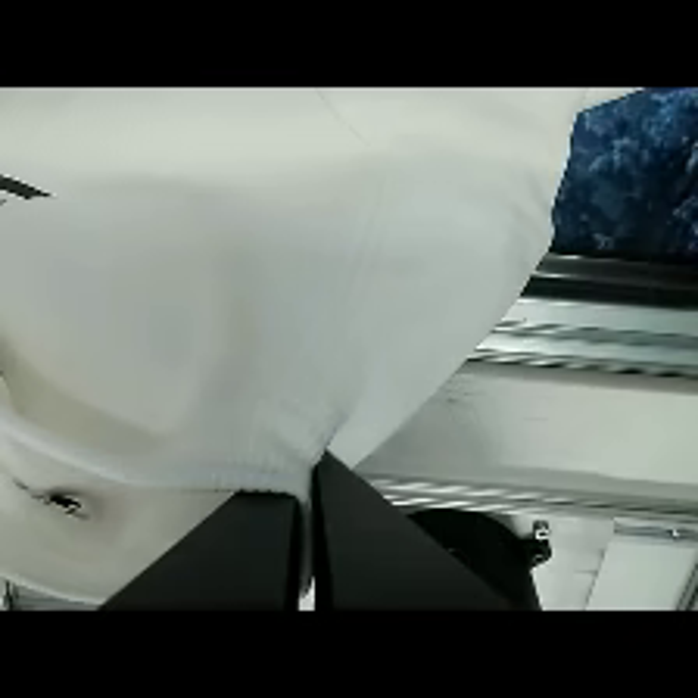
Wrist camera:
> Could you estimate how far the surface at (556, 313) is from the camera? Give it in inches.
approximately 15.0 in
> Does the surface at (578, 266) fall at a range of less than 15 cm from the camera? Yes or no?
no
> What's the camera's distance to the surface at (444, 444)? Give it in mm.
approximately 427 mm
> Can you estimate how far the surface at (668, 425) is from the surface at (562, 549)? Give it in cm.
approximately 10.4 cm
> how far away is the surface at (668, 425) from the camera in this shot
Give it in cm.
approximately 40.9 cm
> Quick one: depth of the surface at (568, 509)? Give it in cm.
approximately 43.9 cm
